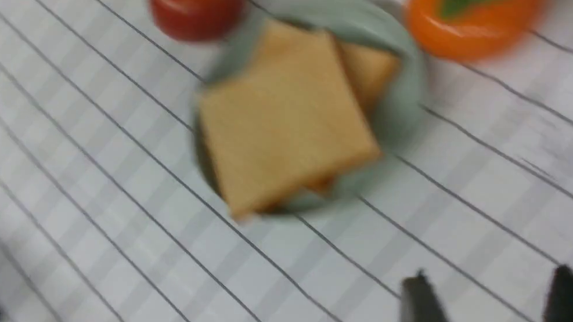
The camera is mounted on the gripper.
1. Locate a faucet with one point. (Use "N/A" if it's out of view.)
N/A
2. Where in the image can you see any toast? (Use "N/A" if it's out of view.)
(x=285, y=116)
